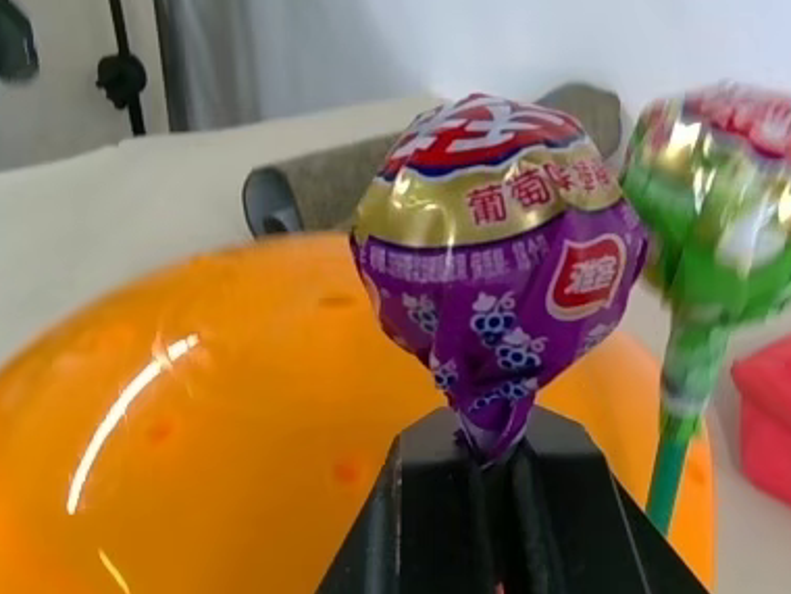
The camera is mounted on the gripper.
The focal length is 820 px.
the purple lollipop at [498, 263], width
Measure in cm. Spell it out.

three centimetres

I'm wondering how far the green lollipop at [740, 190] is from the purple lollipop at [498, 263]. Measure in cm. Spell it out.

three centimetres

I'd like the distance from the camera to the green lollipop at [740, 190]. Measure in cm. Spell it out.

eight centimetres

